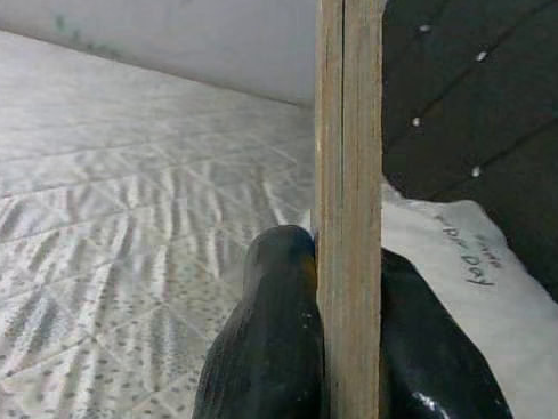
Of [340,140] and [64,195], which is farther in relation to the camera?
[64,195]

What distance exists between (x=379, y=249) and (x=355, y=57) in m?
0.029

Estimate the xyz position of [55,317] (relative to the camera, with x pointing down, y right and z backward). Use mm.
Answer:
(125, -256, -539)

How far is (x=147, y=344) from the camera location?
54.6 centimetres

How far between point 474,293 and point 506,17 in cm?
58.1

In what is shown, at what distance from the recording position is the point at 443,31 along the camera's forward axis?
1028 mm

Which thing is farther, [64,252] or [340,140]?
[64,252]

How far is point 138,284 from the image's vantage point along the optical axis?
624 mm

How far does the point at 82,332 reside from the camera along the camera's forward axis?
0.533 m

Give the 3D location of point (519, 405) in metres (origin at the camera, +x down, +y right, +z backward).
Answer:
(0.179, 0.220, -0.406)

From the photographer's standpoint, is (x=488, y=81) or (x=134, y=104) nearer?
(x=488, y=81)

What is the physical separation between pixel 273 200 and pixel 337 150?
85.9cm

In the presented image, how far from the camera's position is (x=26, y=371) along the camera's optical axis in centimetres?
47.5

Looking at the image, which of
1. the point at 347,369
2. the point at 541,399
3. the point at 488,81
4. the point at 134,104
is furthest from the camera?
the point at 134,104

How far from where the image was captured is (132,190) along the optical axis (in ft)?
2.658

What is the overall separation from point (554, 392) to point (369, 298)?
0.461 m

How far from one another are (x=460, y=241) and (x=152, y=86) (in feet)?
3.080

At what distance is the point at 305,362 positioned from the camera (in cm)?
5.8

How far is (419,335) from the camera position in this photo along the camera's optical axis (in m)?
0.063

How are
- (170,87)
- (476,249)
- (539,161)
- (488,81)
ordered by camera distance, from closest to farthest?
(476,249) → (539,161) → (488,81) → (170,87)

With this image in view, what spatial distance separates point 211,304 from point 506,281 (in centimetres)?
37.8

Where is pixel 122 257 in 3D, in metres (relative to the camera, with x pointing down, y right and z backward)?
(0.068, -0.218, -0.659)

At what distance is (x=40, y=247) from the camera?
0.630 m
